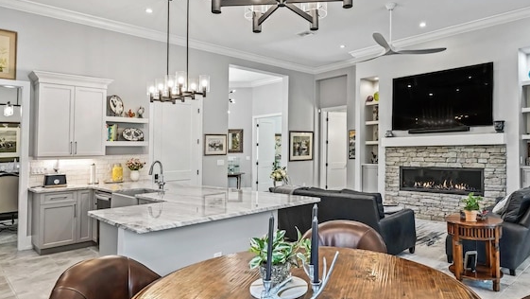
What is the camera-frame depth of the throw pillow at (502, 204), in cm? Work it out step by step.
Opposite edges: (512, 192), (493, 213)
Physical size parallel to the image plane ~ 33.6 cm
Size in pixels = sqrt((512 - 493)**2 + (213 - 192)**2) = 28 px
Focal length ~ 360 px
Depth = focal length * physical size / size in pixels = 360 * 33.6 / 28 = 432.0 cm
